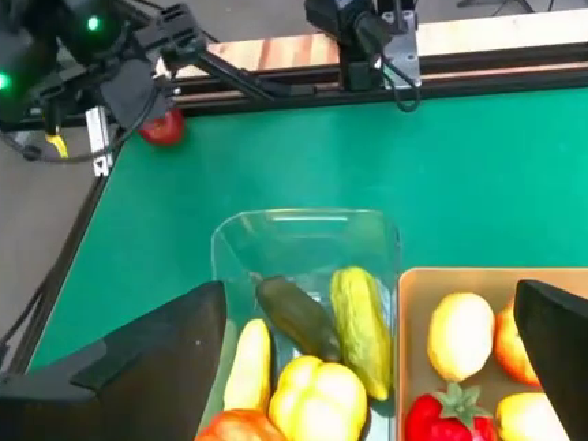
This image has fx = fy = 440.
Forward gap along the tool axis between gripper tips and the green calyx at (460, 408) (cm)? 17.0 centimetres
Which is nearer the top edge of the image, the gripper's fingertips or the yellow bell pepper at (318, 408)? the gripper's fingertips
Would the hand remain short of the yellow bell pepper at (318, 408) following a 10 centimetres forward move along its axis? yes
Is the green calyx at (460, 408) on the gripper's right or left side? right
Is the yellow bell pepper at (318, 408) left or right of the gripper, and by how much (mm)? 25 millimetres to the left
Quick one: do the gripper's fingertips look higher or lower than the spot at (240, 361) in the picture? higher
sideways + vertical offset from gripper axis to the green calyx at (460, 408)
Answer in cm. 8.4 centimetres to the right and 19.6 centimetres down
